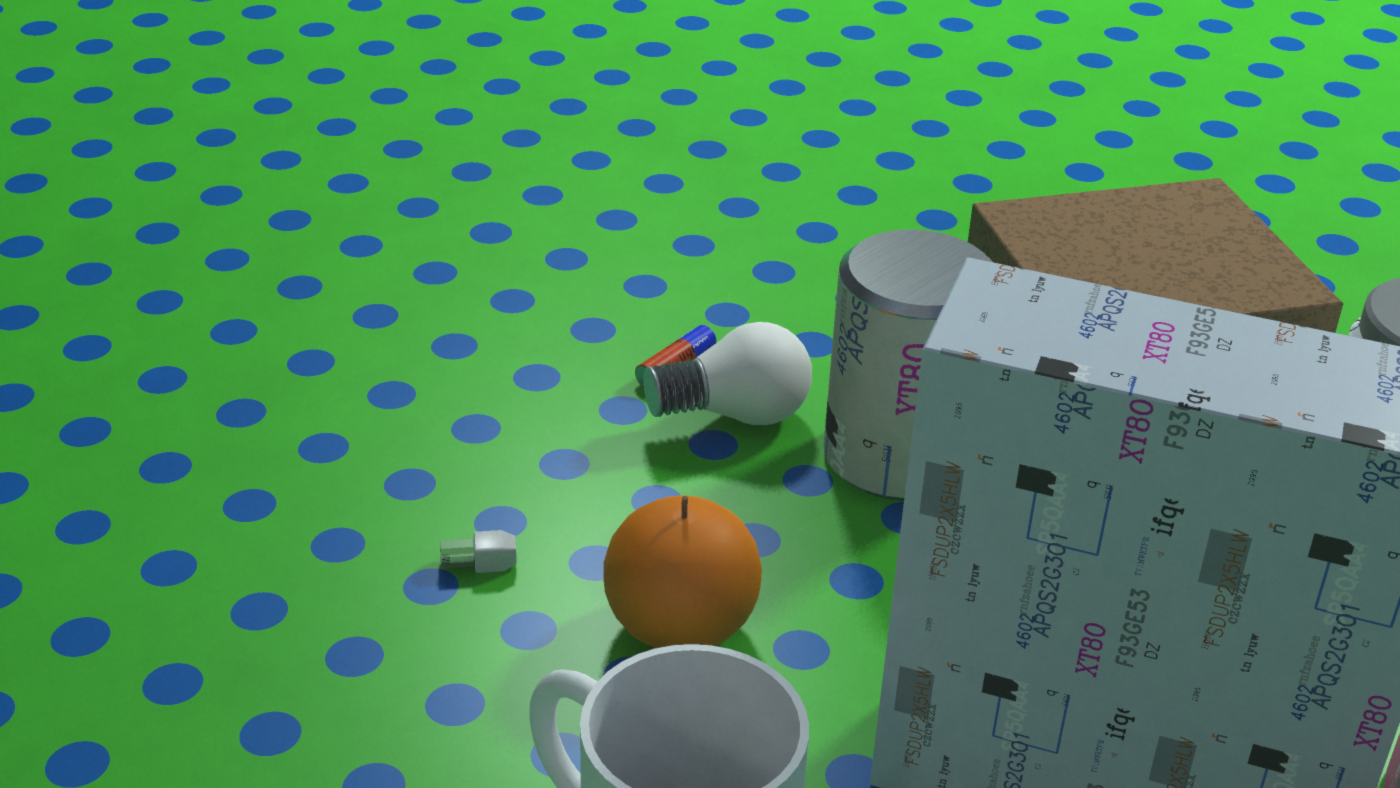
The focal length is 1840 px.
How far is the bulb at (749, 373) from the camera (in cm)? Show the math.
Actual size: about 8.1 cm
Endpoints: (644, 373), (811, 373)
Size in pixels = 811 - 644 = 167 px
Distance from the camera = focal length * actual size / size in pixels = 1840 * 8.1 / 167 = 89.2 cm
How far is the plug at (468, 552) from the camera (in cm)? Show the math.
Actual size: about 3.3 cm
Endpoints: (440, 554), (515, 550)
Size in pixels = sqrt((515 - 440)^2 + (554 - 550)^2) = 75 px
Distance from the camera = focal length * actual size / size in pixels = 1840 * 3.3 / 75 = 81.0 cm
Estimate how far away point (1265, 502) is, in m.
0.59
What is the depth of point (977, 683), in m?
0.68
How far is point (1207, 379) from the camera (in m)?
0.59
